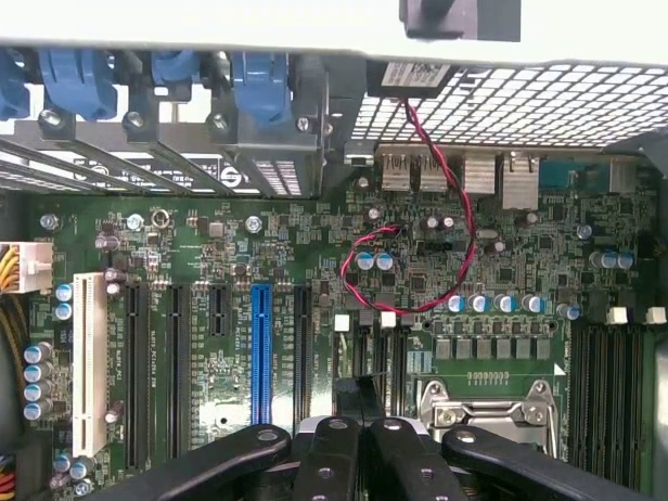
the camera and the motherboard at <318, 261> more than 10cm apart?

Yep.

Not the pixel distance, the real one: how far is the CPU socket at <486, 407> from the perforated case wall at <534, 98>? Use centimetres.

~15.6cm.

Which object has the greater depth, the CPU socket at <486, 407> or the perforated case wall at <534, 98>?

The CPU socket.

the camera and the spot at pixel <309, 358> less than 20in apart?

Yep.

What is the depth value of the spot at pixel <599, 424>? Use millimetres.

~219mm.

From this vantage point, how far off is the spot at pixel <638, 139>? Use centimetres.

~16.9cm.

